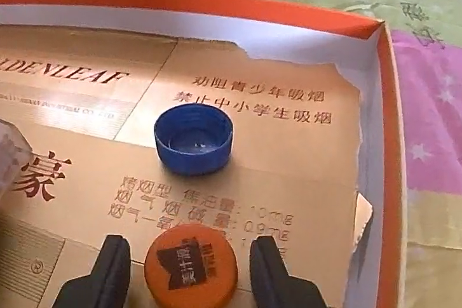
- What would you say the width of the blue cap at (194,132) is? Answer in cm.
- About 3 centimetres across.
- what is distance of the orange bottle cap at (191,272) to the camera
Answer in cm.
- The orange bottle cap at (191,272) sits about 12 centimetres away.
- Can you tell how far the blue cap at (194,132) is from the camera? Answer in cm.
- About 16 centimetres from the camera.
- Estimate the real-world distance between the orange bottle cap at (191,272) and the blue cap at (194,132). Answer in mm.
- About 60 millimetres apart.
